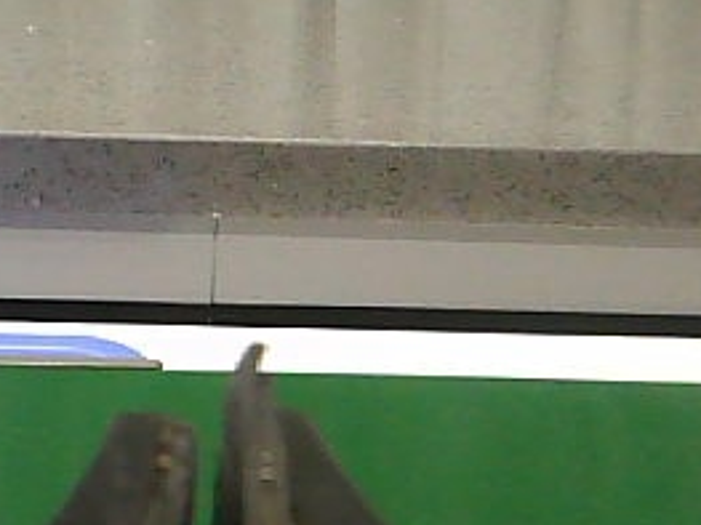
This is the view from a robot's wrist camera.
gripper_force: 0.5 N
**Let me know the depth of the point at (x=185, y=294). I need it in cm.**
63.4 centimeters

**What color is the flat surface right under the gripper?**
Plain green

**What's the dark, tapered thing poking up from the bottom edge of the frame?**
It looks like part of the gripper's own fingers.

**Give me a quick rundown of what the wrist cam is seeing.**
Dark gripper fingers come in from the bottom over a flat green surface. Beyond it are a white strip with a blue item at the left, a black line and a light grey band with a thin vertical seam. A speckled grey strip and a greyish-beige surface fill the top.

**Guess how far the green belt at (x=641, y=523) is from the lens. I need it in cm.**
38.1 centimeters

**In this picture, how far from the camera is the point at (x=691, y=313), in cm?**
65.3 centimeters

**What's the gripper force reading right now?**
Gripper force is reading 0.5 N.

